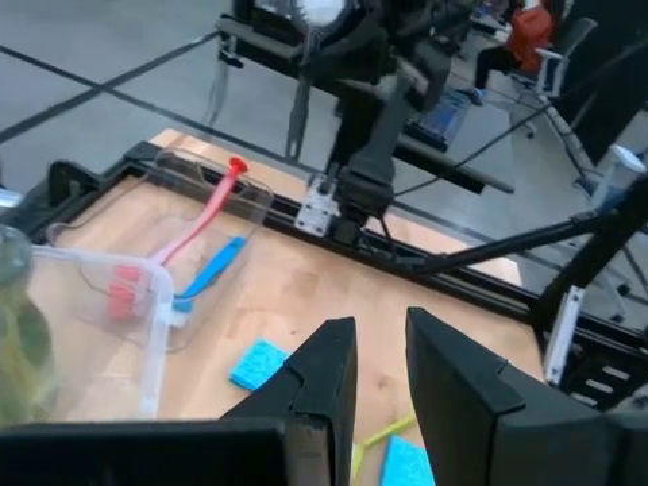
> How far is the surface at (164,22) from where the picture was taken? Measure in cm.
351.3 centimetres or so.
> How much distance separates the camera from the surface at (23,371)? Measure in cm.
I'd estimate 32.4 centimetres.
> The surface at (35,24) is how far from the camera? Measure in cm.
281.7 centimetres.
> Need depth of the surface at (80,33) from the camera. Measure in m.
I'd say 2.933 metres.
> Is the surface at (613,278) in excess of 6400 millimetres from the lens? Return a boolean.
False
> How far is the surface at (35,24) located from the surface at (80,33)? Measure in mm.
I'd say 245 millimetres.
